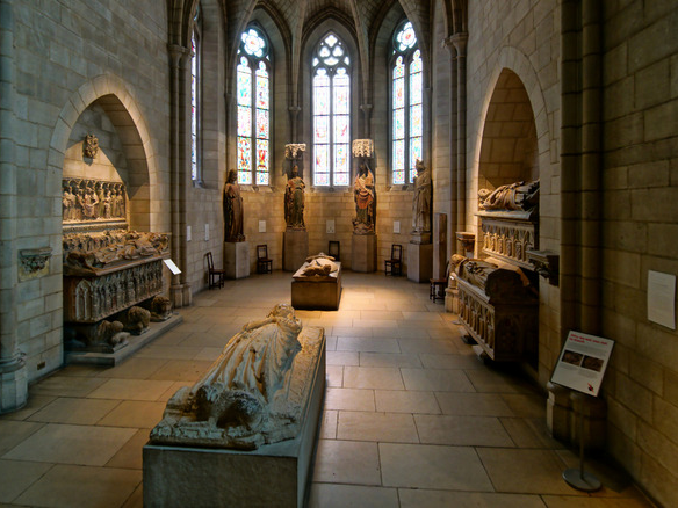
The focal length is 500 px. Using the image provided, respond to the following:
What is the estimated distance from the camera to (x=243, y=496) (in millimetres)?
2860

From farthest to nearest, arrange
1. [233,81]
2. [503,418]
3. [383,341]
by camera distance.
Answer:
1. [233,81]
2. [383,341]
3. [503,418]

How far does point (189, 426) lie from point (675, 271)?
126 inches

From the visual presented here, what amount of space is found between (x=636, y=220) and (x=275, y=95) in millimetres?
13596

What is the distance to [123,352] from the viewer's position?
6.24m

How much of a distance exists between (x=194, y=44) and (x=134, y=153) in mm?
5271

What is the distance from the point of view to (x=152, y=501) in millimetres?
2873

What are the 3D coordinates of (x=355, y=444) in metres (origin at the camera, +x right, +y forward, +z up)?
(0.13, 4.15, -1.59)

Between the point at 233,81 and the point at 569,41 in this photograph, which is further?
the point at 233,81

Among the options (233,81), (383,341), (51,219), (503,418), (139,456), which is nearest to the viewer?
(139,456)

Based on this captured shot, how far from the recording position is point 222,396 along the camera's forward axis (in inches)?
120

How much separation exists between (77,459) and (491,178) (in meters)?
7.13

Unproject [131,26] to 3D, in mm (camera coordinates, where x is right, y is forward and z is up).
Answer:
(-3251, 7597, 3576)

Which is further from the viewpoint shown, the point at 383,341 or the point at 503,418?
the point at 383,341

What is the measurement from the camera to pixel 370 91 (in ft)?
50.9

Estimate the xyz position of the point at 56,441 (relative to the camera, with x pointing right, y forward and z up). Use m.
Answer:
(-2.38, 4.04, -1.58)

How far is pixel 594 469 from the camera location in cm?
388

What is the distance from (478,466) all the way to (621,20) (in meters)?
3.52

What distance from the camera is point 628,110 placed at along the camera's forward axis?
3.78m

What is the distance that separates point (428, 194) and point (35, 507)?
443 inches

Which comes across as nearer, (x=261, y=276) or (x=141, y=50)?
(x=141, y=50)

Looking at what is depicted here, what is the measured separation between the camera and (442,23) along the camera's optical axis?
1089cm

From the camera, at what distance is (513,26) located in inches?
243
